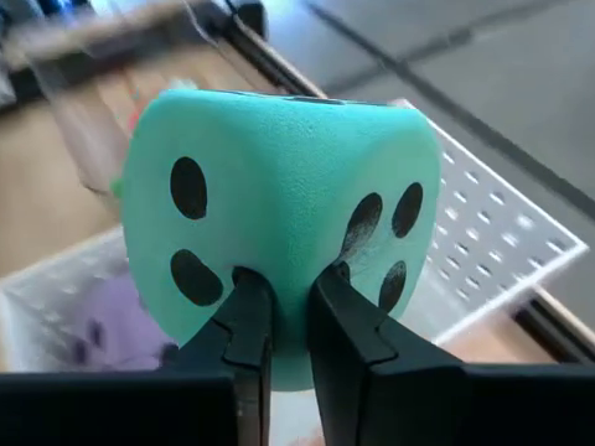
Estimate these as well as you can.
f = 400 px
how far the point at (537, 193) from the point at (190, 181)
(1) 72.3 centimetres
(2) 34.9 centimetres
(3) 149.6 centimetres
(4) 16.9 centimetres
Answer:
3
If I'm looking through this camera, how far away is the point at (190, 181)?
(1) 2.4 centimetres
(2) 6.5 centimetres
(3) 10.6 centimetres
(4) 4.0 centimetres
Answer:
3
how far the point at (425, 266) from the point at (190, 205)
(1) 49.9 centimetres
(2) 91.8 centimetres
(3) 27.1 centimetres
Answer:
3
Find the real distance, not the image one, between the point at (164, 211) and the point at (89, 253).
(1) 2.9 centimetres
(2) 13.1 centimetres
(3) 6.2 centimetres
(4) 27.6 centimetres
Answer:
2
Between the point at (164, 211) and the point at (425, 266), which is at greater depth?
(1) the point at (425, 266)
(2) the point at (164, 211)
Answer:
1
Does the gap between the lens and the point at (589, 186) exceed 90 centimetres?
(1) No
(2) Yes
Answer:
2
